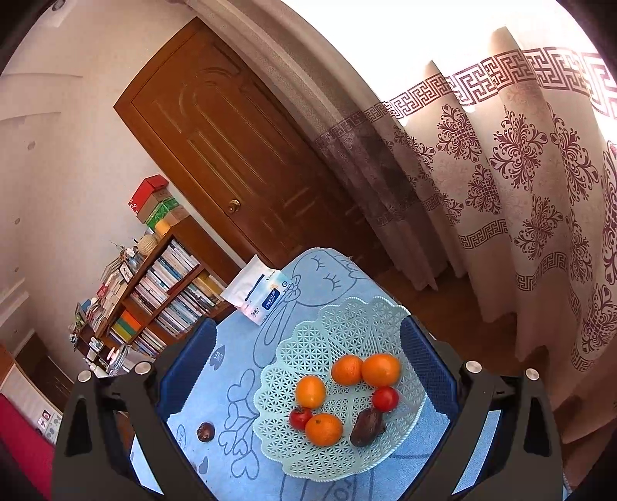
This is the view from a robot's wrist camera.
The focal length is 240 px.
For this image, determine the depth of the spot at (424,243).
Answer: 938 millimetres, roughly.
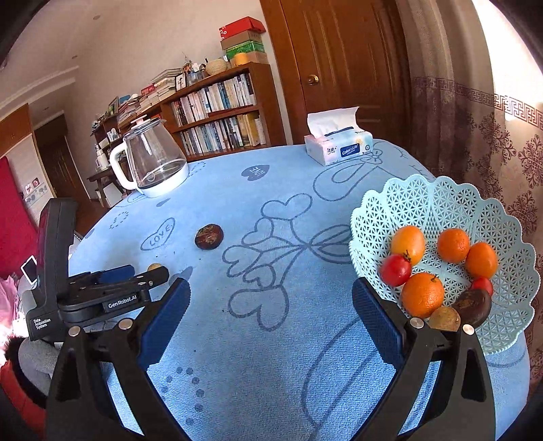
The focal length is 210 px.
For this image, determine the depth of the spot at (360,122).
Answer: 1078 millimetres, roughly.
